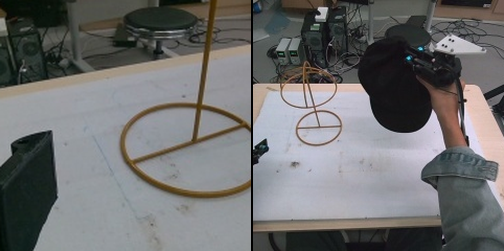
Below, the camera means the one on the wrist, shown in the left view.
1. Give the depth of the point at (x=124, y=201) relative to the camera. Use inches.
10.5 inches
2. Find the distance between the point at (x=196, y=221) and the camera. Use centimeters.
24.8 centimeters
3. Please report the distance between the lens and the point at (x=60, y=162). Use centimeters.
31.4 centimeters
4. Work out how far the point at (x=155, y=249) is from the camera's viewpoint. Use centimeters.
22.8 centimeters
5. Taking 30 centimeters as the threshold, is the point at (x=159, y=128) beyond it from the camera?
yes
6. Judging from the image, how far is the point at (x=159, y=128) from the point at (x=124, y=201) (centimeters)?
12.0 centimeters
